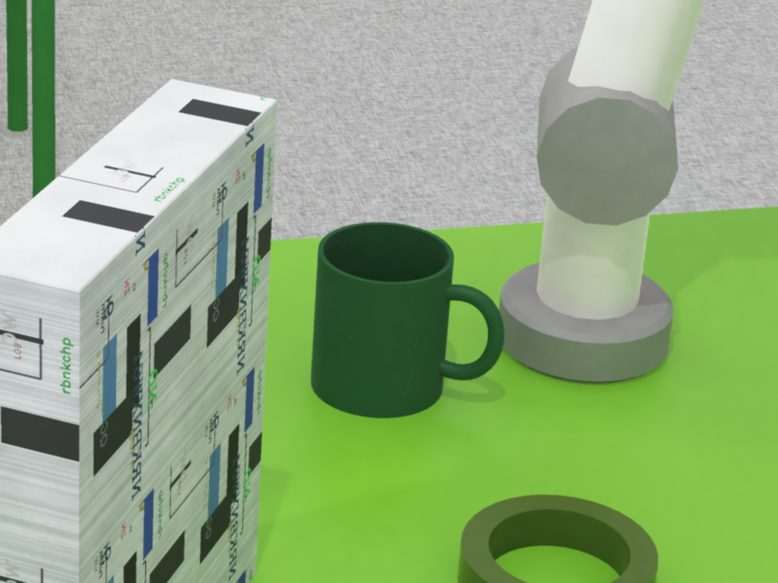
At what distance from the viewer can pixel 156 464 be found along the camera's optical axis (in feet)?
3.528

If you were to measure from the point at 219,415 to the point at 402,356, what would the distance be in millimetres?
264

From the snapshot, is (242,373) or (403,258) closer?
(242,373)

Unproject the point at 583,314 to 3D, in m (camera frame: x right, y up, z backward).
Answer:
(0.121, -0.014, -1.462)

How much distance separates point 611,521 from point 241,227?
0.972 feet

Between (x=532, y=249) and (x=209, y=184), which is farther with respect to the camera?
(x=532, y=249)

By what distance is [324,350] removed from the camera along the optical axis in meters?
1.408

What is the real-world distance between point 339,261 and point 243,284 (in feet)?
0.981

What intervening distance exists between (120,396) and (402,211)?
84.03 inches

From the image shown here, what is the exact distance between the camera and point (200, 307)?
3.565ft

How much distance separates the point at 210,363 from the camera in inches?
43.99

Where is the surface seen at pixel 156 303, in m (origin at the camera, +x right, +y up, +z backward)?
(-0.102, -0.005, -1.031)

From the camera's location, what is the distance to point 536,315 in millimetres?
1463

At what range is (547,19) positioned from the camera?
3795 millimetres

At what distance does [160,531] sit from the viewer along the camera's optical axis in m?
1.100

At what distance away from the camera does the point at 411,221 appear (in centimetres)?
311.4

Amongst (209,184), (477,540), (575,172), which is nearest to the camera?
(209,184)
